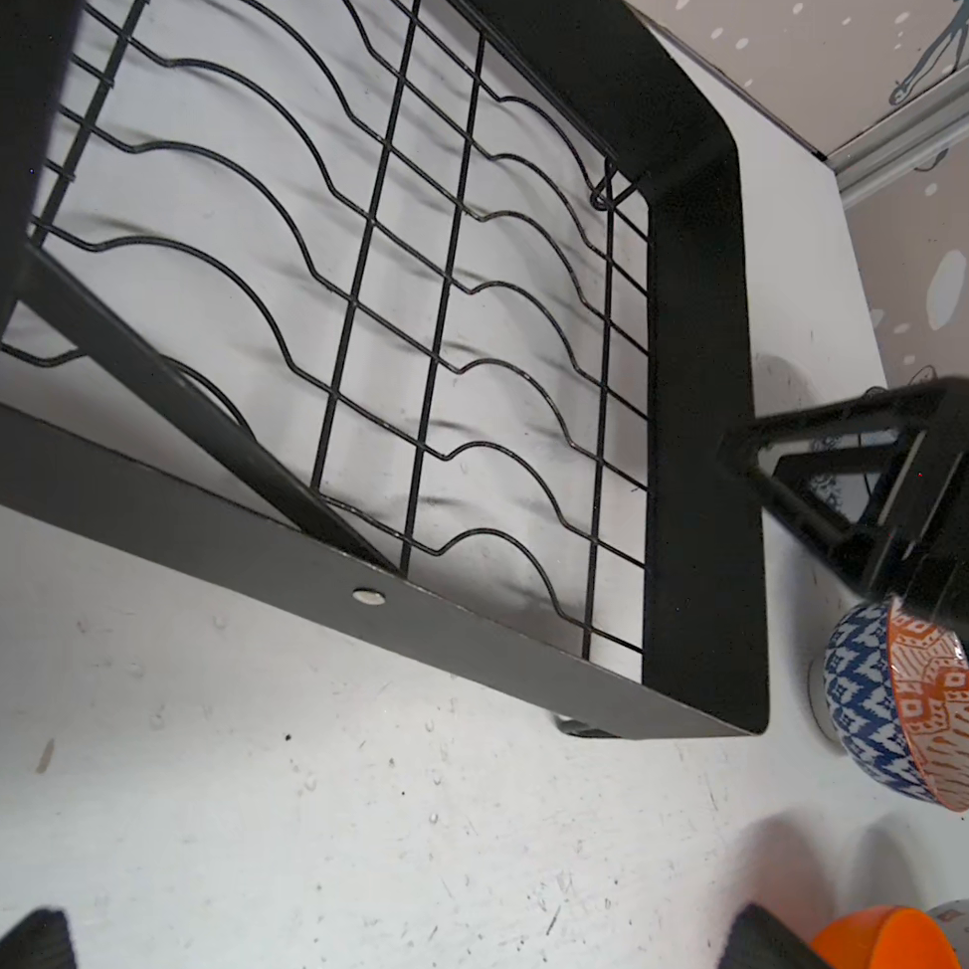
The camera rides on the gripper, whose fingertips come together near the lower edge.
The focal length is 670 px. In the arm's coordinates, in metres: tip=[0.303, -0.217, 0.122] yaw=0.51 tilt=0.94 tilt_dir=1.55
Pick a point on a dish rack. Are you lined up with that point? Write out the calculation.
Dish rack: at (261, 272)
Going straight down, the gripper lands at: (150, 866)
Gap right in the image ~ 0.012 m
Gap up in the image ~ 0.169 m
Image right, in the arm's axes = (cos(yaw), sin(yaw)) = (cos(0.51), sin(0.51)) = (0.873, 0.488)
Image up, in the arm's axes = (-sin(yaw), cos(yaw)) = (-0.488, 0.873)
Move = gap right * image right + gap up * image up = 0.012 * (0.873, 0.488) + 0.169 * (-0.488, 0.873) = (-0.072, 0.153) m
New position = tip + move = (0.303, -0.217) + (-0.072, 0.153) = (0.231, -0.064) m
Distance to move = sqrt((-0.072)**2 + 0.153**2) = 0.169 m
Lined up (within 0.02 m)? 0.169 >= 0.02, so no
